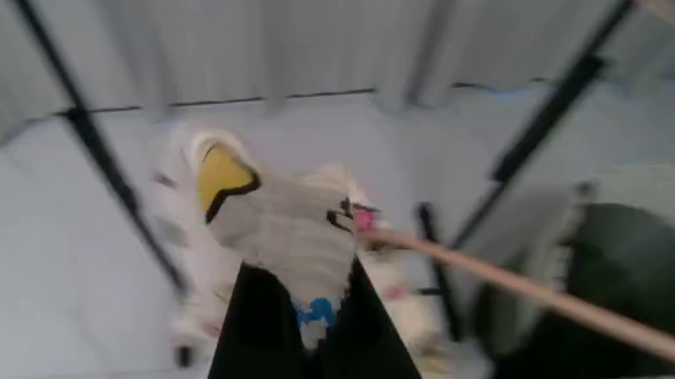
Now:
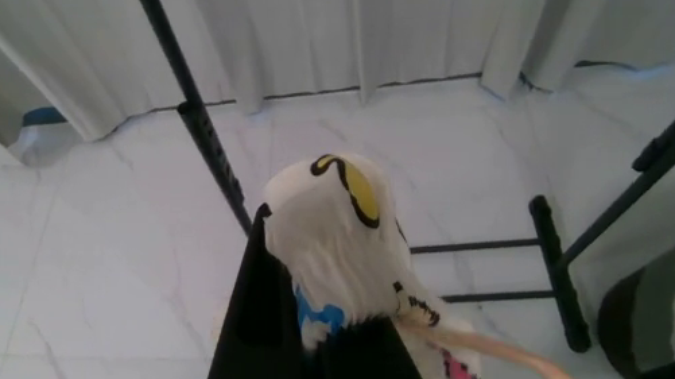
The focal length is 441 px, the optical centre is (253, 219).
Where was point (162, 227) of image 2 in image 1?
[62, 237]
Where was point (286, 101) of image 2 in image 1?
[193, 109]
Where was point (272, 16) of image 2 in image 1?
[176, 25]
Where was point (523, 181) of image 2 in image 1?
[407, 189]
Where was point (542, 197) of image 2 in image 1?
[423, 204]
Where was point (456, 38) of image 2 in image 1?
[350, 56]
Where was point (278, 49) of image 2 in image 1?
[183, 57]
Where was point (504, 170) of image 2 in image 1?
[393, 179]
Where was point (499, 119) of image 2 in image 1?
[389, 132]
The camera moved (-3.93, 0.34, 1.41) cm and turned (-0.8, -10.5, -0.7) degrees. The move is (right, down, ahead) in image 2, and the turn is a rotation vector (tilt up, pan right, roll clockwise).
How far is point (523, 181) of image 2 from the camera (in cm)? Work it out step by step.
Same point in image 1: (407, 189)
Lens distortion: small
Without the rotation = (407, 189) rotated by (0.8, 10.5, 0.7) degrees = (506, 182)
Parallax in x = 506 - 523 = -17 px
Pixels from centre = 506 - 253 = 253 px
Depth = (focal length × move right - pixels from centre × move ahead) / parallax = (441 × (-3.93) - 253 × 1.41) / (-17) = (-1733.13 - 356.73) / (-17) = -2089.86 / (-17) = 122.9 cm
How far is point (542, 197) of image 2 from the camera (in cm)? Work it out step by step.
Same point in image 1: (423, 204)
Lens distortion: small
Without the rotation = (423, 204) rotated by (0.8, 10.5, 0.7) degrees = (524, 199)
Parallax in x = 524 - 542 = -18 px
Pixels from centre = 524 - 253 = 271 px
Depth = (focal length × move right - pixels from centre × move ahead) / parallax = (441 × (-3.93) - 271 × 1.41) / (-18) = (-1733.13 - 382.11) / (-18) = -2115.24 / (-18) = 117.5 cm
